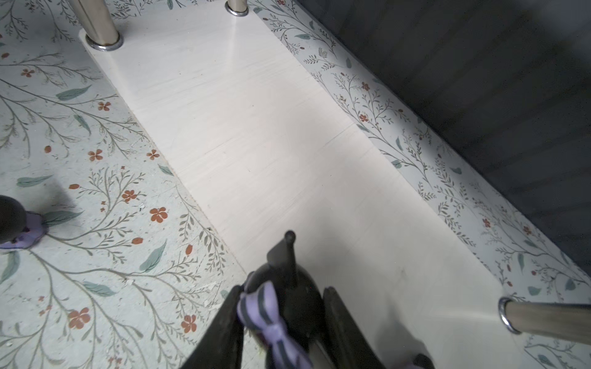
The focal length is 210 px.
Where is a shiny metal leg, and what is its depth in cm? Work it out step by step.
Pixel: (103, 37)
Endpoints: (83, 28), (110, 16)
Span in the image = √((110 - 83)² + (28 - 16)²) = 30 px
Real span ≈ 2.6 cm
Distance from the camera = focal length · real span / span in the image = 210 · 2.6 / 30 = 18.2 cm
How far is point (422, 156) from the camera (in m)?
0.36
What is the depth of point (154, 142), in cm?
18.1
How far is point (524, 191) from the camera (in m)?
0.38
